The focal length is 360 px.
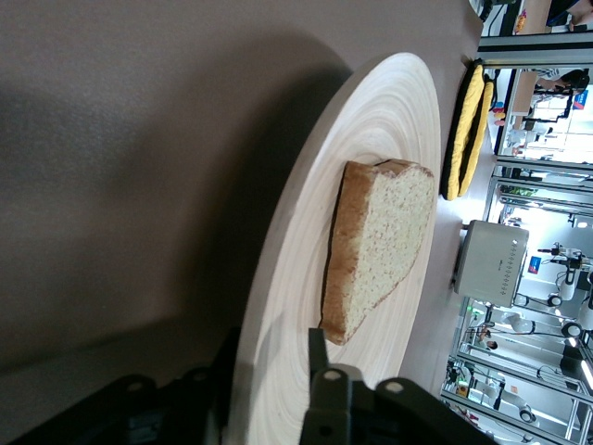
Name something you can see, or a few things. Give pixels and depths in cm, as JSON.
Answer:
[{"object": "plate", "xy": [379, 140], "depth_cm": 23.1}, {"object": "bread", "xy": [375, 245], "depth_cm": 24.2}]

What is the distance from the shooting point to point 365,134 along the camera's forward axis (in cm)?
21.0

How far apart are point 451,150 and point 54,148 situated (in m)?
0.60

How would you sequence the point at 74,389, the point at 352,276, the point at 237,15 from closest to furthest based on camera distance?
the point at 74,389 < the point at 237,15 < the point at 352,276

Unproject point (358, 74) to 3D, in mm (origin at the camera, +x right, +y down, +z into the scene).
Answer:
(25, -65, 154)

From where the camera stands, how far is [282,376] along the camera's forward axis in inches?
7.45

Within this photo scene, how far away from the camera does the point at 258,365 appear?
11.5cm

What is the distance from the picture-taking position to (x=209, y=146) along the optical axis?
0.15m

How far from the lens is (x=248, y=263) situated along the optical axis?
0.622 ft

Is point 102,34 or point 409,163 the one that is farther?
point 409,163

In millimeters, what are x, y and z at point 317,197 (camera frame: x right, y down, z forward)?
(9, -15, 178)

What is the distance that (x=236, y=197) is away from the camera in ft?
0.56

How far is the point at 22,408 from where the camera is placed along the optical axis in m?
0.11

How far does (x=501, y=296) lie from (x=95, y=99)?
1.21m

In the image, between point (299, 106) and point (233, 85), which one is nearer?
point (233, 85)

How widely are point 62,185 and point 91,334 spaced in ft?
0.17

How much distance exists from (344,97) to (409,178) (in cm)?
12.8

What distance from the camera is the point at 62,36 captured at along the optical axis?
0.10 m
